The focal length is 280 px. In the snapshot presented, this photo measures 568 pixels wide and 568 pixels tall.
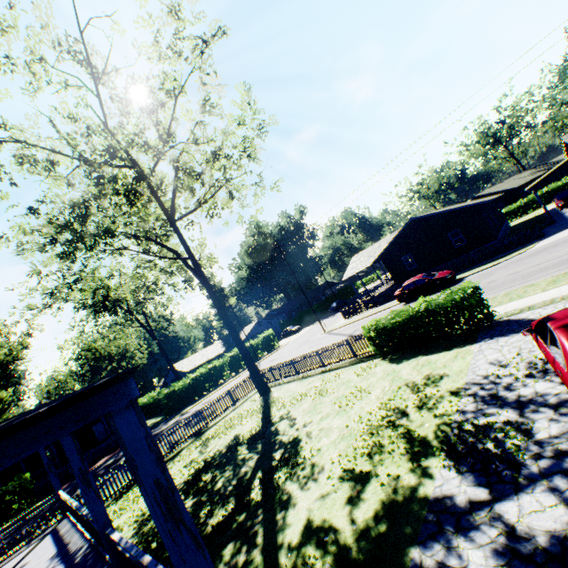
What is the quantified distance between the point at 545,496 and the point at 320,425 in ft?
23.1

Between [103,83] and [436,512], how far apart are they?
20237 millimetres

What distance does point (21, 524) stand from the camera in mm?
19719

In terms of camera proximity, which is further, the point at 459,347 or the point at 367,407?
the point at 459,347

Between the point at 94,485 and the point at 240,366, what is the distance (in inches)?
1392

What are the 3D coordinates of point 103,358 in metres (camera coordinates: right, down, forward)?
(-35.06, 14.38, 55.12)

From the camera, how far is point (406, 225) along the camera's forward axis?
2952 cm

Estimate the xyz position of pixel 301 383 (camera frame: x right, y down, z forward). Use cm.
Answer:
(106, 611, 1739)

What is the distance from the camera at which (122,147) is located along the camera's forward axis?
1421cm

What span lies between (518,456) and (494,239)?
26263 mm

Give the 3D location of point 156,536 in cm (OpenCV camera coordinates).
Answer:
(-396, 786, 884)

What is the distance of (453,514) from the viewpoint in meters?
4.70

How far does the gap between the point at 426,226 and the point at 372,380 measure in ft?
72.8

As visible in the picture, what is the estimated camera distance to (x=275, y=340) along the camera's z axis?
157ft

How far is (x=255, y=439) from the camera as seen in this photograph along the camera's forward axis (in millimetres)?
12336

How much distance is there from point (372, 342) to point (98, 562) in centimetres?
1226

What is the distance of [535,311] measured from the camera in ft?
33.7

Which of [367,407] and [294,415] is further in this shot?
[294,415]

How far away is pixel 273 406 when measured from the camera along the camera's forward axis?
15.7m

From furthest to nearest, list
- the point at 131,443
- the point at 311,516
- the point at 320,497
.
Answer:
the point at 320,497 → the point at 311,516 → the point at 131,443

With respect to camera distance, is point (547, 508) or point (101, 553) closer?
point (547, 508)

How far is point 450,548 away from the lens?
13.9 ft

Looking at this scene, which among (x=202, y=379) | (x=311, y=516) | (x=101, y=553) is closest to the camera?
(x=311, y=516)
